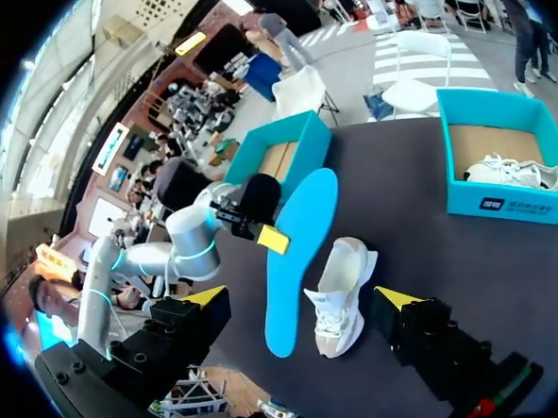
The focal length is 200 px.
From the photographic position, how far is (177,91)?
3.381 m

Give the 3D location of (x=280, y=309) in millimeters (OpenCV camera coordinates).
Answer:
(0, 129, 234)

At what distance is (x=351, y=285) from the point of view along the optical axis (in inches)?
14.16

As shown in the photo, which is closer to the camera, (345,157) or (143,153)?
(345,157)

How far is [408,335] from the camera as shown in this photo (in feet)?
0.197

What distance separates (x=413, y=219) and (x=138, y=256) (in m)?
0.746

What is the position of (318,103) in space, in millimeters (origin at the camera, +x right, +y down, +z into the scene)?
(319, -920, 1524)

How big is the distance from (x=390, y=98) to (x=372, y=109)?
19.40 inches

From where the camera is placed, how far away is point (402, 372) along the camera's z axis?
0.847ft

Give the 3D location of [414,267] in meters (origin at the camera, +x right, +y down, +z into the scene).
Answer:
(0.301, 0.130, 0.354)

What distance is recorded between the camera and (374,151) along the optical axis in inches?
21.67

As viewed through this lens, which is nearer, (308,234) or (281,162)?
(308,234)

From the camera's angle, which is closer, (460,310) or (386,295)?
(386,295)

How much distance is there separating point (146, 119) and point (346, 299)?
7.481 metres

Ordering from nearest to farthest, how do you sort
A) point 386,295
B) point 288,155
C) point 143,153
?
point 386,295, point 288,155, point 143,153

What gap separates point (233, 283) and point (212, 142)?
13.279 ft

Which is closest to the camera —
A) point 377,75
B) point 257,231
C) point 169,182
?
point 257,231

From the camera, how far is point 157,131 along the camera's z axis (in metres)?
5.539

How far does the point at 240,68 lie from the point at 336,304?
338.0 centimetres

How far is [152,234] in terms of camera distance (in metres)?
2.220

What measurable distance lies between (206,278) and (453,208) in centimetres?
60.1

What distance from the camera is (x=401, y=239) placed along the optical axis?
402 mm

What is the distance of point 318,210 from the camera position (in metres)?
0.227
